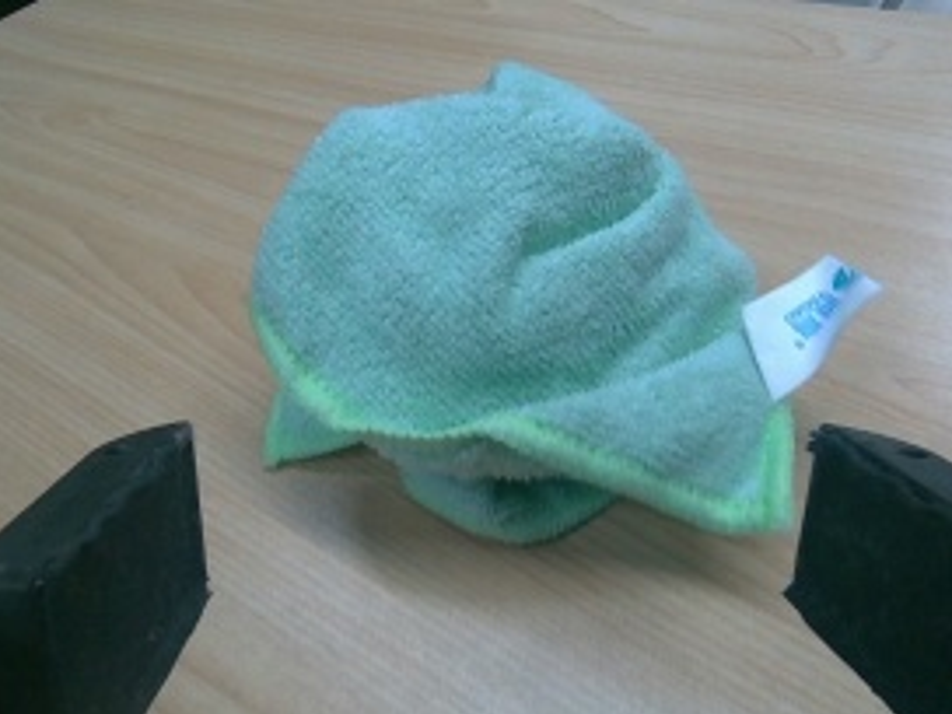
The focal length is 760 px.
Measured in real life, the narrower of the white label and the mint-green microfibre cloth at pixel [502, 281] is the white label.
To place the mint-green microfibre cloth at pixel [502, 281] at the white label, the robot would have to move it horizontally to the right in the image.
